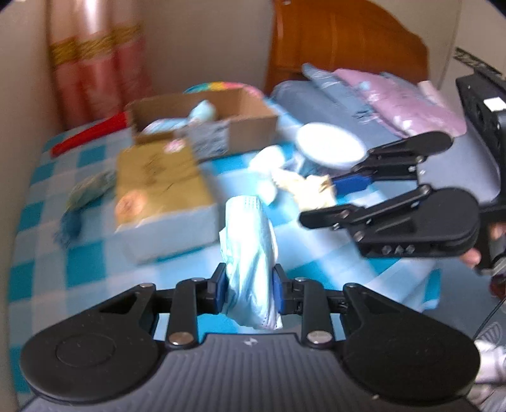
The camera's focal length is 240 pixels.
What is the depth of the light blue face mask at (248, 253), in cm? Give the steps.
Actual size ≈ 8.3 cm
Opposite edges: (245, 195), (253, 327)
Size in the image = √((253 − 245)² + (327 − 195)²) = 132 px
Depth = focal length × actual size / size in the image = 240 × 8.3 / 132 = 15.1 cm
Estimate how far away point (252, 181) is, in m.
0.330
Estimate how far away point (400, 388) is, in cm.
3.5
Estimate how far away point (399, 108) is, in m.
0.754
